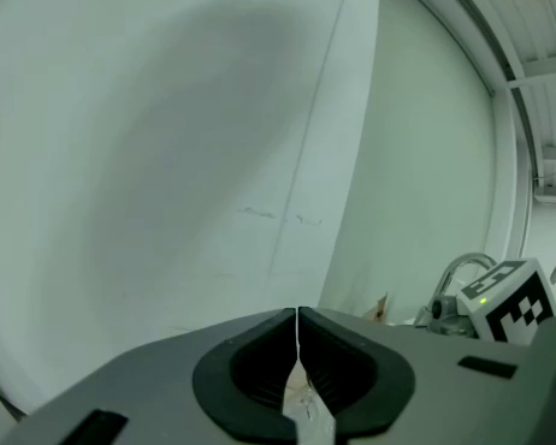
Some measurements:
**Question:** Tell me whether pixel (384,129) is closer to the camera than pixel (165,268).
A. No
B. Yes
**Answer:** A

**Question:** Tell me whether pixel (433,227) is closer to the camera than pixel (265,77).
A. Yes
B. No
**Answer:** B

**Question:** How far back from the lens is pixel (287,149)?
A. 242 millimeters
B. 149 millimeters
**Answer:** A

**Question:** Pixel (260,248) — depth?
A. 419 millimeters
B. 150 millimeters
C. 251 millimeters
**Answer:** C

